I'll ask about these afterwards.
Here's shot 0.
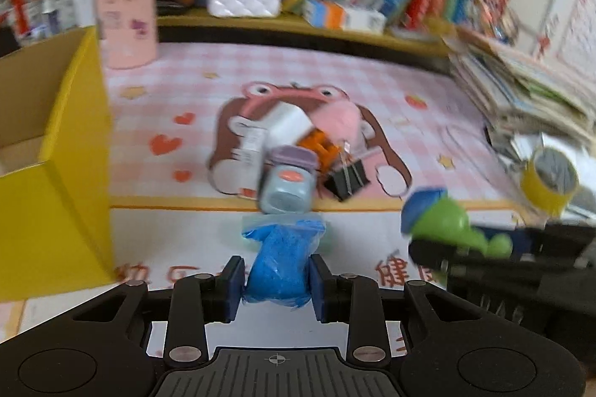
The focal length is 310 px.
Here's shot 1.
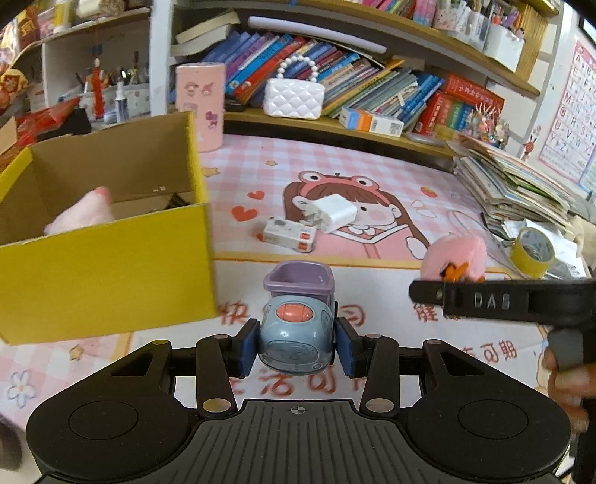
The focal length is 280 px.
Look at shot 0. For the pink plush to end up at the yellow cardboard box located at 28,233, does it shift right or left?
Left.

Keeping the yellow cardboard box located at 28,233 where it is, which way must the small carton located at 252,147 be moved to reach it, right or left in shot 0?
Left.

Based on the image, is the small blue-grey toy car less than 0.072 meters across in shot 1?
Yep.

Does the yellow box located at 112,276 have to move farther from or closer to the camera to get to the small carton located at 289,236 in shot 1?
Farther.

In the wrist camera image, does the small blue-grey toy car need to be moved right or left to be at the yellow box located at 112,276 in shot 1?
Left.

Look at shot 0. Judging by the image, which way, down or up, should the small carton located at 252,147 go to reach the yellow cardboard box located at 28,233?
Down.

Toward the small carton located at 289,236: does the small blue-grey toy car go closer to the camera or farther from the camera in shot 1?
Farther.

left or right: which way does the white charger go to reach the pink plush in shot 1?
Left.

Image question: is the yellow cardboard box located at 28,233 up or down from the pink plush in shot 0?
Down.

